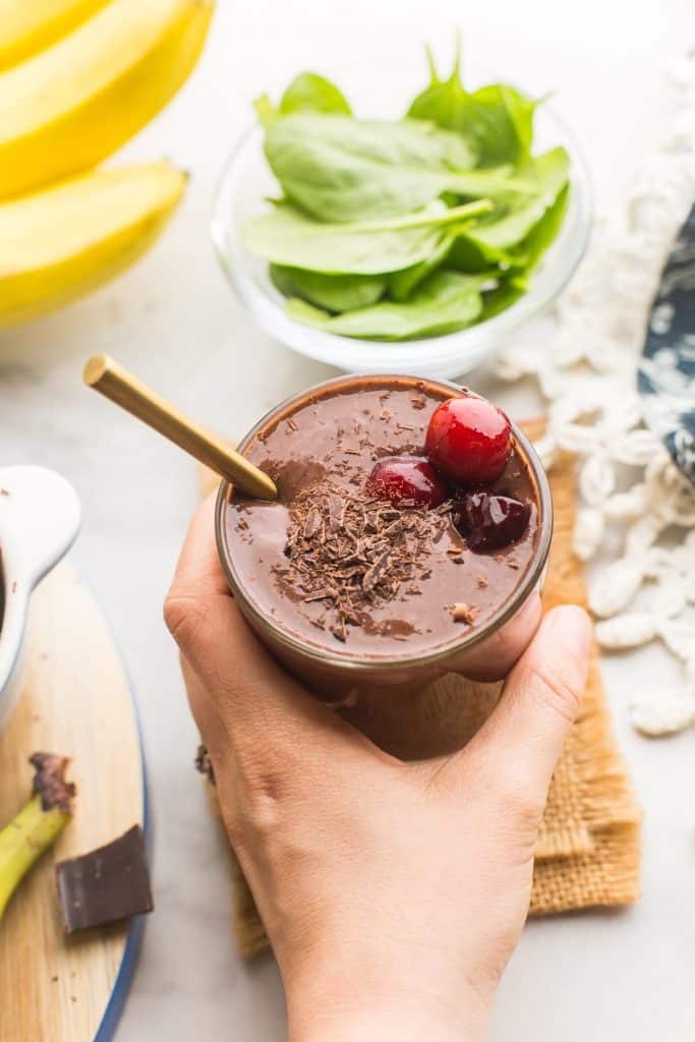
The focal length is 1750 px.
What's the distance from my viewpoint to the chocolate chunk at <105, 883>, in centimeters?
50.6
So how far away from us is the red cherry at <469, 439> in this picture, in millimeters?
437
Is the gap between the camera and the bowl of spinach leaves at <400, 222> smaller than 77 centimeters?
Yes
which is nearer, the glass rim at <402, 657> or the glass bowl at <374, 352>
glass rim
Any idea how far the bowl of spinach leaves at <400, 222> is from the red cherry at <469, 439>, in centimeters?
14.1
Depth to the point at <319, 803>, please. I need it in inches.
17.7
